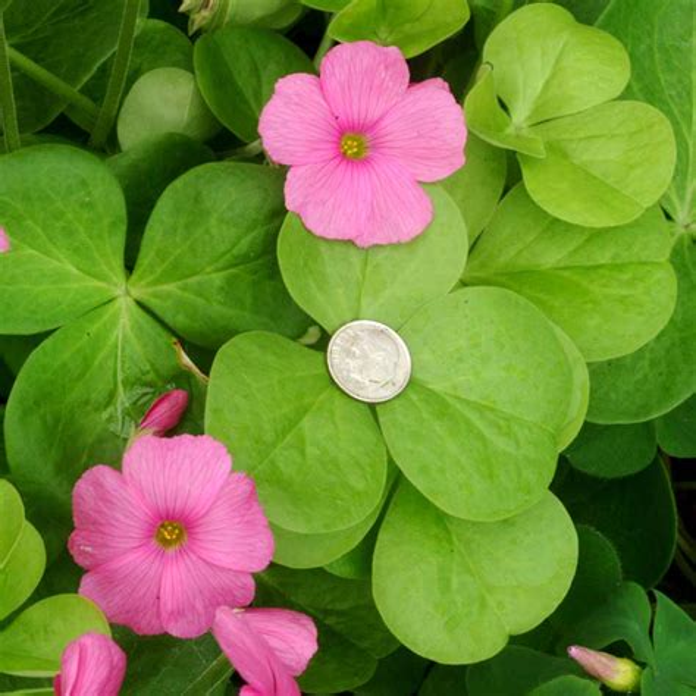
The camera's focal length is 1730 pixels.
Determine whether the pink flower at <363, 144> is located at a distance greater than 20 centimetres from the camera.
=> yes
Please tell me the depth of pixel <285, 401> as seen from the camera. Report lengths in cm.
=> 35.0
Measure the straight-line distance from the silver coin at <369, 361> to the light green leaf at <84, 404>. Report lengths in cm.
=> 6.3
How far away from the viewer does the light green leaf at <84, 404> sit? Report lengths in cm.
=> 37.0
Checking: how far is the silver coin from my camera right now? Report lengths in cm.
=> 35.5
